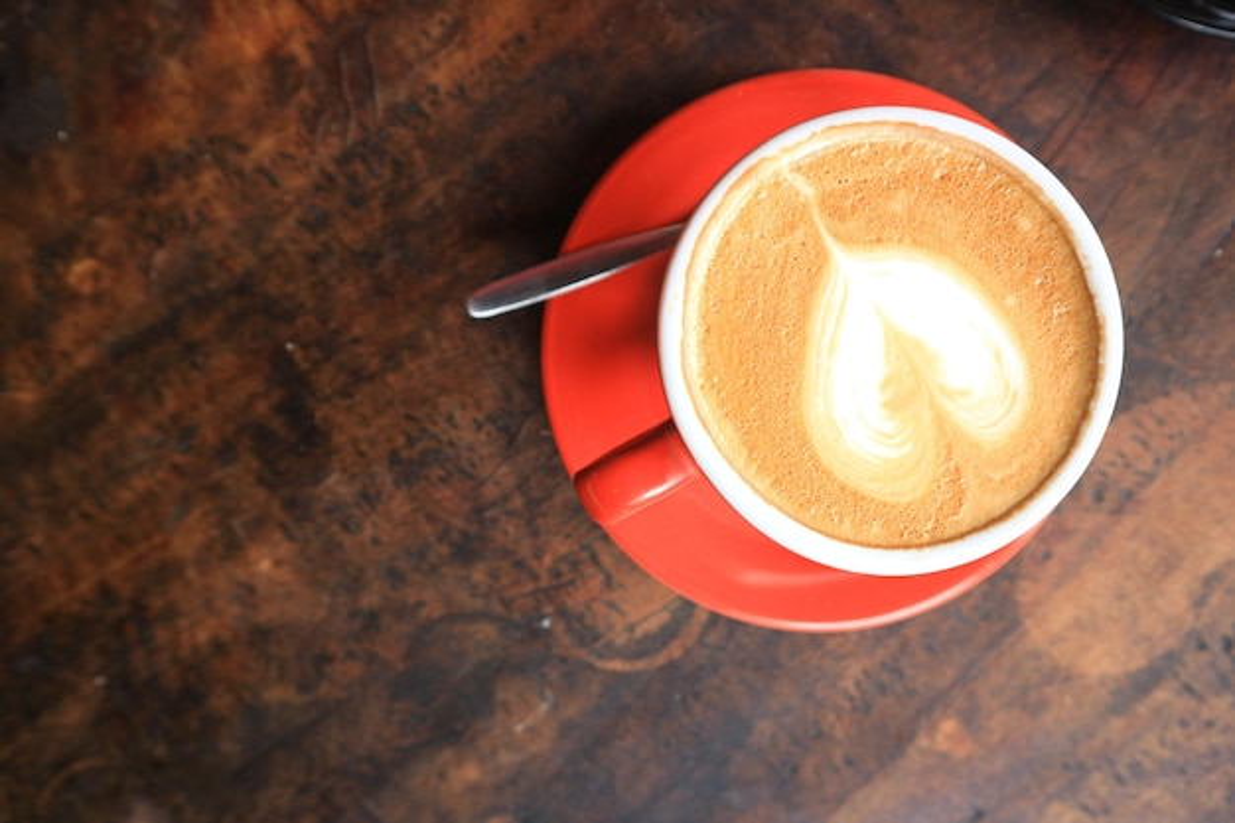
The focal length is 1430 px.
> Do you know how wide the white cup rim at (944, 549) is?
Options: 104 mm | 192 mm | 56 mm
104 mm
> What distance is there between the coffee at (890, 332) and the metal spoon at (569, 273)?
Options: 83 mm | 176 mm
83 mm
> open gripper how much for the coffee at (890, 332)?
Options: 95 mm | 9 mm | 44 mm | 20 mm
95 mm
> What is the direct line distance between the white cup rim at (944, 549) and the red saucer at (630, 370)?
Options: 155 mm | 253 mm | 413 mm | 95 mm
95 mm
